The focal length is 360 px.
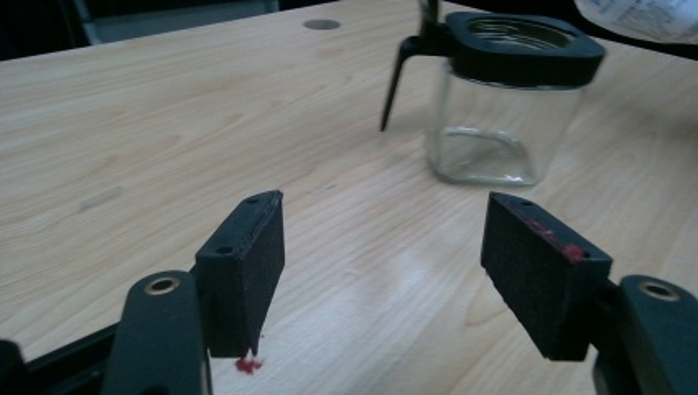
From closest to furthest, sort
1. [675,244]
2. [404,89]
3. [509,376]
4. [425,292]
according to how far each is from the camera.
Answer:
[509,376] < [425,292] < [675,244] < [404,89]

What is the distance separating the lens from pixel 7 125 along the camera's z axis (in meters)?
0.257

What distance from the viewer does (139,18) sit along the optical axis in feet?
4.472

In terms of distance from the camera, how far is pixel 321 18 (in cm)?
48.8

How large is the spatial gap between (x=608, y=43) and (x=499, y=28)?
345 mm

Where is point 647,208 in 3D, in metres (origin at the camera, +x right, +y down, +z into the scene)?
(0.176, 0.006, 0.209)

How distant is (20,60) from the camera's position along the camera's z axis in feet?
1.128

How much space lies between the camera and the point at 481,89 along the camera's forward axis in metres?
0.182

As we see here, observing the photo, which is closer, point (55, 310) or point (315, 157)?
point (55, 310)

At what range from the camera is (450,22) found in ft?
0.653

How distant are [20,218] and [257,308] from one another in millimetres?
190

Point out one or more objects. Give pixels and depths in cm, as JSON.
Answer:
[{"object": "jar", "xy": [494, 116], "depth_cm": 19.0}]

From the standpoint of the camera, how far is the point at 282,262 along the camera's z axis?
0.331 ft

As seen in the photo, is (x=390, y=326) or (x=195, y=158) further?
(x=195, y=158)

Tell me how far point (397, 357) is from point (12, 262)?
18.3cm

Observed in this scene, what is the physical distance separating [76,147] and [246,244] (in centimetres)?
23.6

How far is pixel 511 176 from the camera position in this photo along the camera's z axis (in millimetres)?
211

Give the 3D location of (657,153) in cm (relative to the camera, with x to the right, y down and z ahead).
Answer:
(22.2, -3.2, 25.5)
